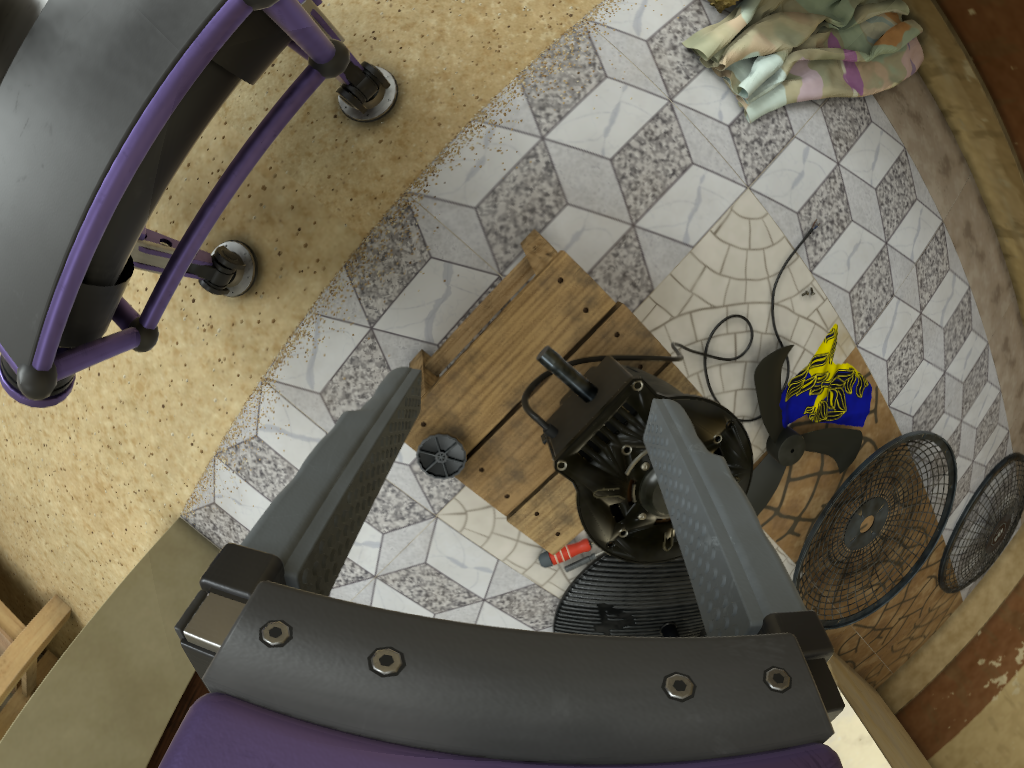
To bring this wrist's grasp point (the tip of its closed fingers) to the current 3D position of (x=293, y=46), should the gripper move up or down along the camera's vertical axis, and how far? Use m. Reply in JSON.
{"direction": "up", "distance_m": 0.282}

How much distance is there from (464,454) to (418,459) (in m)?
0.046

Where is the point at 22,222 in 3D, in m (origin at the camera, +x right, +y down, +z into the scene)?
(-0.321, -0.106, 0.184)

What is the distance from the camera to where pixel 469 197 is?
684mm

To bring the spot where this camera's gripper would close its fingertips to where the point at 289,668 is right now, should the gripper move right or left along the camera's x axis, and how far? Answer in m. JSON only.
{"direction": "left", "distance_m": 0.035}

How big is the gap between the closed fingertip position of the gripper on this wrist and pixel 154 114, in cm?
25.9

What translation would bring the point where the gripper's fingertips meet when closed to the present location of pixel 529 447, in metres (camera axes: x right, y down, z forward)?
(0.010, 0.058, 0.324)

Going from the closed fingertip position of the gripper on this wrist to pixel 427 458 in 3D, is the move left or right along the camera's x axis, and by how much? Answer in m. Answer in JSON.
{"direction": "left", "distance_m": 0.092}

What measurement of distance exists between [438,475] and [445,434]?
0.046 m

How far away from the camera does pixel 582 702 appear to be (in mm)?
48

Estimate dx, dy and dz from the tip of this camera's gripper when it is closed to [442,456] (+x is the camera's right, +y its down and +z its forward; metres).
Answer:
(-0.076, 0.063, 0.294)

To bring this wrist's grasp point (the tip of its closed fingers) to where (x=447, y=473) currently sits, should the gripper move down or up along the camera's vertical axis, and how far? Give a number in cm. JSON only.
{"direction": "down", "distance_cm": 8.2}

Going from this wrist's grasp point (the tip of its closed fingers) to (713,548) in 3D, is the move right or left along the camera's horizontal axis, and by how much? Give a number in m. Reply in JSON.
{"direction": "right", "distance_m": 0.036}

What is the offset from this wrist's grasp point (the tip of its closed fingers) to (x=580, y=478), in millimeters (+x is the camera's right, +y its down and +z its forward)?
(38, 56, 148)

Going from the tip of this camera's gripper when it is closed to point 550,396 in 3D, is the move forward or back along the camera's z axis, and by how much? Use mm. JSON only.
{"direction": "forward", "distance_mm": 309}

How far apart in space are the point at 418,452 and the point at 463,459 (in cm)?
4.5

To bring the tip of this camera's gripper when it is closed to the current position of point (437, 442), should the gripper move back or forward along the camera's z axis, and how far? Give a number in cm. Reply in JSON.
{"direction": "forward", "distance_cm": 28.9}

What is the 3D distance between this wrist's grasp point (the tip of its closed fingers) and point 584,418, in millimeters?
162

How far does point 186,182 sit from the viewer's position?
634mm

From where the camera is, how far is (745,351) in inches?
30.64
